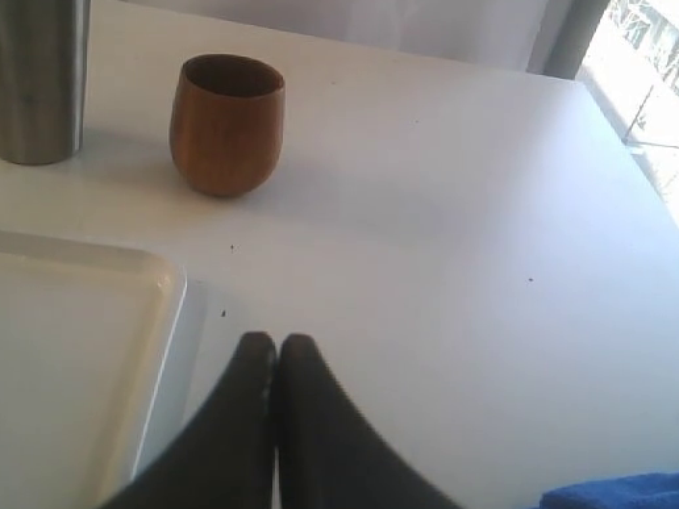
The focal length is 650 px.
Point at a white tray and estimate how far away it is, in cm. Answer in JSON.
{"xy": [9, 374], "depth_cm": 30.2}
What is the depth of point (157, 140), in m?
0.500
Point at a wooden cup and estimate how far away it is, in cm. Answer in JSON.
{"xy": [226, 125], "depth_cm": 39.5}
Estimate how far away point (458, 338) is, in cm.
35.8
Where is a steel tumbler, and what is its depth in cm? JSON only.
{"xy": [23, 53], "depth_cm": 38.2}
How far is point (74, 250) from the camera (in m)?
0.368
